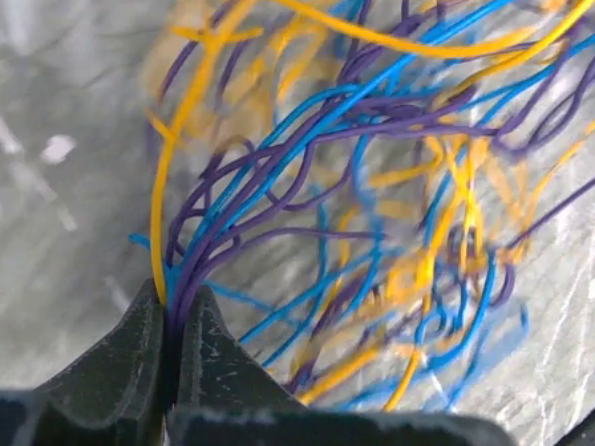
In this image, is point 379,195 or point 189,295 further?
point 379,195

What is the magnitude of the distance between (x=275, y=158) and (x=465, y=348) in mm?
135

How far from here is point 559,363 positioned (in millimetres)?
284

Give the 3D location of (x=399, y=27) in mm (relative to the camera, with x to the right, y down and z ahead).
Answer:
(30, -59, 179)

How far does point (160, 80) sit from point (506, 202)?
0.476 feet

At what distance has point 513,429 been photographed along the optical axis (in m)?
0.280

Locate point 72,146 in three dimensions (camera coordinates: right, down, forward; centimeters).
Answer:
(-5.6, -1.9, 13.7)

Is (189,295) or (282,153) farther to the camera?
(282,153)

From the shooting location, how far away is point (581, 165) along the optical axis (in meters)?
0.248

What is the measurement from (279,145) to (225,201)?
0.074 feet

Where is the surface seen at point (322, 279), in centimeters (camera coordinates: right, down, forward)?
(0.7, 1.8, 19.2)

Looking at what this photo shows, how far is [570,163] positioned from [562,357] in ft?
0.314

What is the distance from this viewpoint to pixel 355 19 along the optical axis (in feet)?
0.561

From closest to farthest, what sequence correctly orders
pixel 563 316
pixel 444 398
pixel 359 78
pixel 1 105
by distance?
pixel 1 105
pixel 359 78
pixel 444 398
pixel 563 316

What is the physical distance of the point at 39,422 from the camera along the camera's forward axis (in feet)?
0.109

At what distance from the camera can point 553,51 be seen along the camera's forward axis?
8.63 inches

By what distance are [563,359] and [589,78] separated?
0.128m

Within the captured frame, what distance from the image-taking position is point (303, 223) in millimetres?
181

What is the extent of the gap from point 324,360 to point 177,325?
10.3 cm

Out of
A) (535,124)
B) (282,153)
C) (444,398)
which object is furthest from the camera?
(444,398)

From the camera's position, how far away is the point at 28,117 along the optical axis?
12.9 centimetres

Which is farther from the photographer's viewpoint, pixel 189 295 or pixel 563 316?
pixel 563 316

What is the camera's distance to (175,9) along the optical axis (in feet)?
0.465
